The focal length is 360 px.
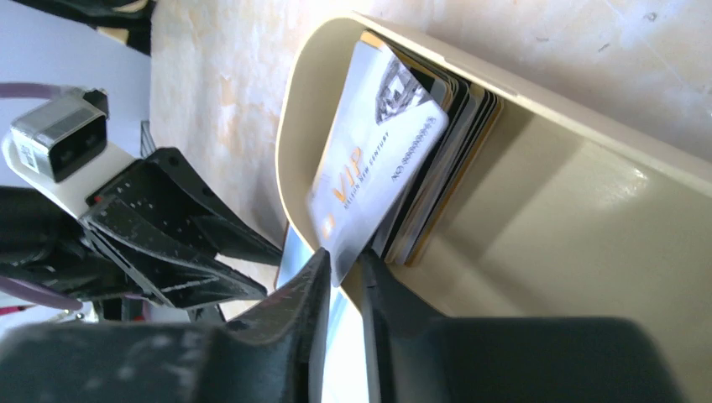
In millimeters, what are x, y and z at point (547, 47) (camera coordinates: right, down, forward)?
(64, -53, 121)

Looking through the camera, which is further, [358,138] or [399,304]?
[358,138]

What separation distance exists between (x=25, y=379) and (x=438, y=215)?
5.66 inches

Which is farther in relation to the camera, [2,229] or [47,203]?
[47,203]

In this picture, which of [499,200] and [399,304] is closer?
[399,304]

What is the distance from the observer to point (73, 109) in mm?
210

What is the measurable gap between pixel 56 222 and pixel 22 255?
3.1cm

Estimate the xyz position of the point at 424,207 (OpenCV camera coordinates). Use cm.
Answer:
(2.9, 0.2, 15.2)

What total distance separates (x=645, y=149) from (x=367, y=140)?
0.272ft

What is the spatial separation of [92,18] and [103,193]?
42.8 centimetres

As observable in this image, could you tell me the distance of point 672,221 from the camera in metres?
0.100

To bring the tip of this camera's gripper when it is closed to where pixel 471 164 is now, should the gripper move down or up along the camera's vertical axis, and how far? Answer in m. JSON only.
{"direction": "up", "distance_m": 0.036}

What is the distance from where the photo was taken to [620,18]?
4.11 inches

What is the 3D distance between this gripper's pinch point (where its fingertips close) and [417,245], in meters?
0.036

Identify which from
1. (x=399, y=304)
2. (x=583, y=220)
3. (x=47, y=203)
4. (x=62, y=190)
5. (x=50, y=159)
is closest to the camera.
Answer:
(x=399, y=304)

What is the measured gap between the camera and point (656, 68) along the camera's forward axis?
9.9cm

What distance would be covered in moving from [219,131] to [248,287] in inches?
7.57

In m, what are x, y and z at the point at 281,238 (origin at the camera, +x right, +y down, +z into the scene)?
(-0.059, 0.027, 0.290)

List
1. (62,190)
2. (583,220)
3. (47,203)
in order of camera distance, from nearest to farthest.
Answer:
(583,220) → (62,190) → (47,203)

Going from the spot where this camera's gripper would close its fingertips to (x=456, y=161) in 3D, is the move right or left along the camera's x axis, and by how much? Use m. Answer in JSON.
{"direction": "right", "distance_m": 0.043}

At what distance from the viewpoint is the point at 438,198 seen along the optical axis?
15.2cm

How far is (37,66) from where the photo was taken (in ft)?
1.817

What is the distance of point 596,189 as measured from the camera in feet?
0.375

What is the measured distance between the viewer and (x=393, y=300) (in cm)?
9.0

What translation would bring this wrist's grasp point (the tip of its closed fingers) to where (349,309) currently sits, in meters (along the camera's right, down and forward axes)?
(0.000, 0.046, 0.080)

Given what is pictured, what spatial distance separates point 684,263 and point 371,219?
0.092 metres

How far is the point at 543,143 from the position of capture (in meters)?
0.125
